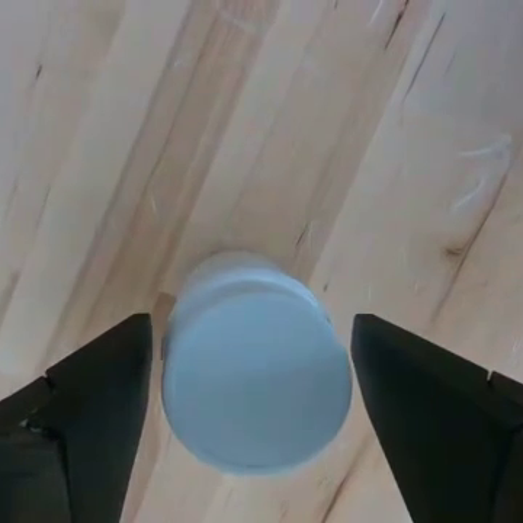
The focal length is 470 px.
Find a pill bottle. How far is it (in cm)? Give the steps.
Location: (256, 362)
Edges: (164, 363), (349, 363)
Apparent size = 349 − 164 = 185 px
Physical size ≈ 3.3 cm
Depth = focal length × physical size / apparent size = 470 × 3.3 / 185 = 8.4 cm
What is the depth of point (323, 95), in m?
0.149
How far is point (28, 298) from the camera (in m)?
0.153
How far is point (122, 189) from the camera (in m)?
0.150
